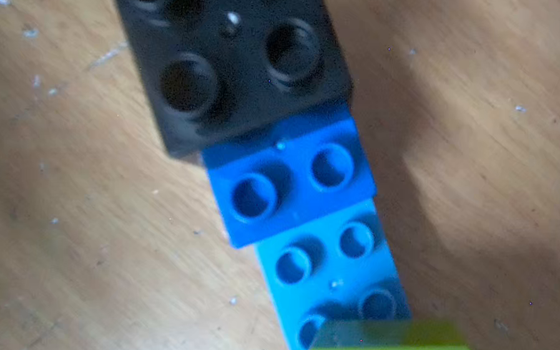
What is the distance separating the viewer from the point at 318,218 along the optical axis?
94mm

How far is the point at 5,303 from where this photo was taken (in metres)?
0.135

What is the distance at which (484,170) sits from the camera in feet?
0.388

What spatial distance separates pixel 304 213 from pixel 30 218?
87 mm

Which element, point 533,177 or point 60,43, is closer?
point 533,177

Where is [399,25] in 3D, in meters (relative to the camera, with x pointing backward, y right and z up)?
(-0.126, 0.038, 0.043)

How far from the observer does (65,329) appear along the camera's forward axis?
0.133 m

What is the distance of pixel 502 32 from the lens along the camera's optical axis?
121 mm

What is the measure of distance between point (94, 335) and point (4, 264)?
0.031m

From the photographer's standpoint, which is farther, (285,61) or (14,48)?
(14,48)

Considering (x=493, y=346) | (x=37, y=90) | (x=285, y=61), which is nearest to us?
(x=285, y=61)

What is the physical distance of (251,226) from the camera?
8.9 centimetres

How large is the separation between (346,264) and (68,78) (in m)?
0.097

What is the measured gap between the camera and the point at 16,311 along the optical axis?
0.135 metres

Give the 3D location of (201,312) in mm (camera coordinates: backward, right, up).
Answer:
(-128, -21, -37)

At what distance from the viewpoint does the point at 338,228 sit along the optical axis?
9.3 centimetres

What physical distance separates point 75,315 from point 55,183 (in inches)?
1.39

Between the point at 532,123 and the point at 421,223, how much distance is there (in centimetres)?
4.6

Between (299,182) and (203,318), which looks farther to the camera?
(203,318)

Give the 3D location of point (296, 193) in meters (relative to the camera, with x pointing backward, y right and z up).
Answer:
(-0.089, 0.005, -0.004)

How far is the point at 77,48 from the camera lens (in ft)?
0.455

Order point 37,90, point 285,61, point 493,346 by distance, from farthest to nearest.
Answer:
point 37,90 → point 493,346 → point 285,61
